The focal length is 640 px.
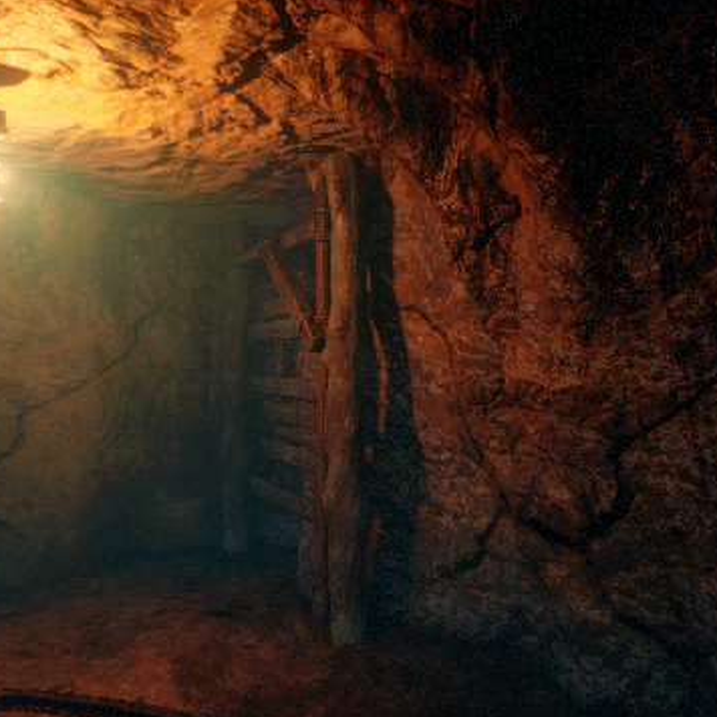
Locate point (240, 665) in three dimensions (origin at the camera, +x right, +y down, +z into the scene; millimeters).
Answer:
(-958, 2577, 5655)

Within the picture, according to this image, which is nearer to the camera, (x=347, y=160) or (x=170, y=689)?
(x=170, y=689)

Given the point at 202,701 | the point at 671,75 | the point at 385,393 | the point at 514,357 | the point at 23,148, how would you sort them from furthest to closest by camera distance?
the point at 385,393 → the point at 23,148 → the point at 202,701 → the point at 514,357 → the point at 671,75

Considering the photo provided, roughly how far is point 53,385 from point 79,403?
365mm

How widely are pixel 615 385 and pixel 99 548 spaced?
22.2 ft

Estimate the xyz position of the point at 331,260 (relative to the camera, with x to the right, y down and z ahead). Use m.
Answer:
(-0.23, -0.94, 6.16)

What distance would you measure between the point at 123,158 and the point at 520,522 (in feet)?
16.0

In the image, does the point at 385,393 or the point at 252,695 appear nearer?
the point at 252,695

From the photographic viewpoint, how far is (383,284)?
641 centimetres

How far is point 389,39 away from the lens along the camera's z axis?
11.6 feet

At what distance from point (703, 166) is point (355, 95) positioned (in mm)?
2281

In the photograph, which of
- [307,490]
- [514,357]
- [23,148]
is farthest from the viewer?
[307,490]

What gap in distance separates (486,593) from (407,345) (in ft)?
7.82

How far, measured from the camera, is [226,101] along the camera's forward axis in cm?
497

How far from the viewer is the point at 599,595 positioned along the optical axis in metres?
4.47

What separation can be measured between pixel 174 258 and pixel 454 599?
232 inches

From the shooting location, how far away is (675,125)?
347cm

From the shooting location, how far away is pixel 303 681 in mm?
5490

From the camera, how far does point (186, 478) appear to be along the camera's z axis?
9344 millimetres

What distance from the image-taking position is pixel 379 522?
6.75m

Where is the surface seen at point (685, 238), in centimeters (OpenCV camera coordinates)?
(193, -71, 358)

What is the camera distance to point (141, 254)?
29.4 feet

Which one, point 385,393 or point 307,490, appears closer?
point 385,393
